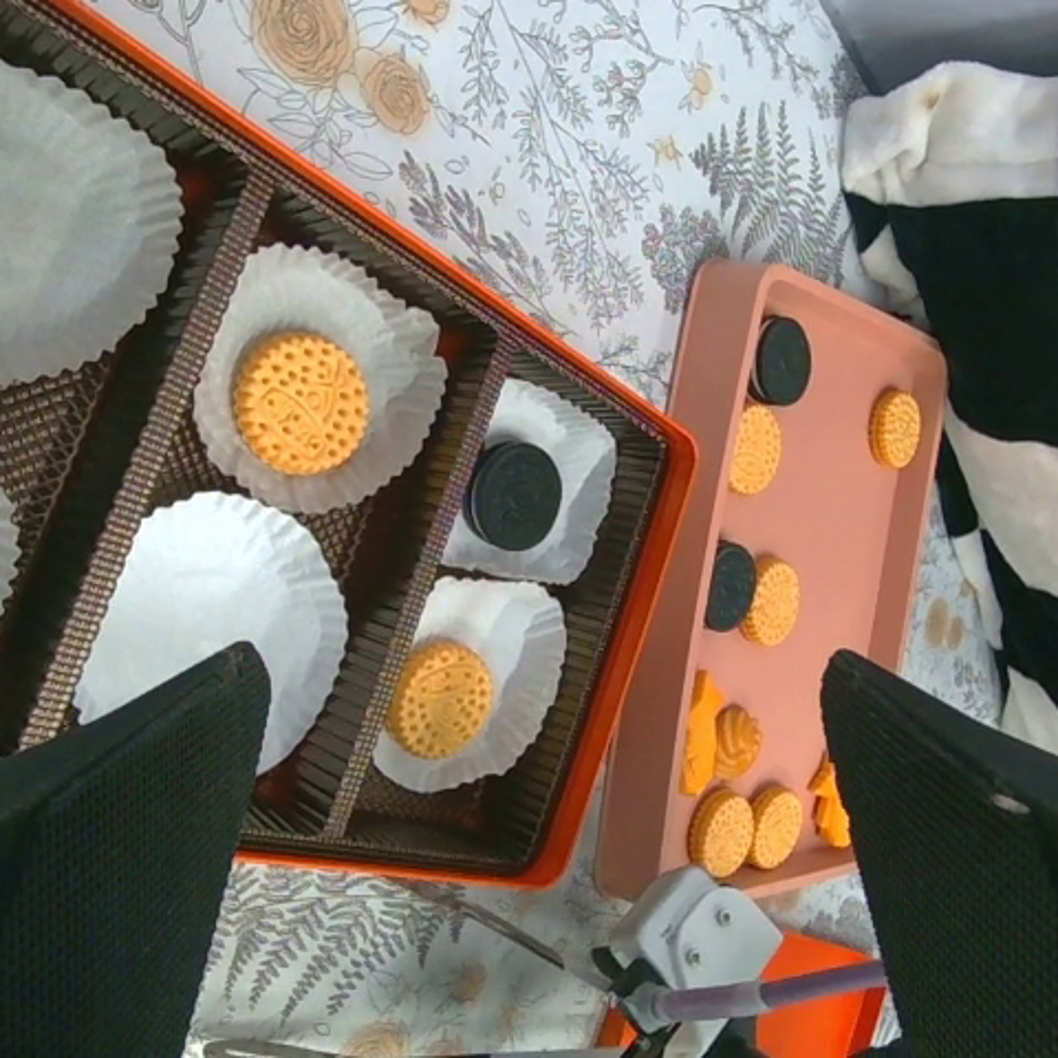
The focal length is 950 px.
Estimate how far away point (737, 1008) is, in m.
0.324
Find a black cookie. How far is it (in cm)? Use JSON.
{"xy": [512, 501], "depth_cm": 39.5}
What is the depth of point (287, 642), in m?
0.336
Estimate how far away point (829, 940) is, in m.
0.683
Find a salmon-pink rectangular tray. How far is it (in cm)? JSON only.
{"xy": [838, 516], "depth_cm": 57.7}
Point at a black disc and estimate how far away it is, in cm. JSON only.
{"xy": [732, 567], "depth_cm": 48.4}
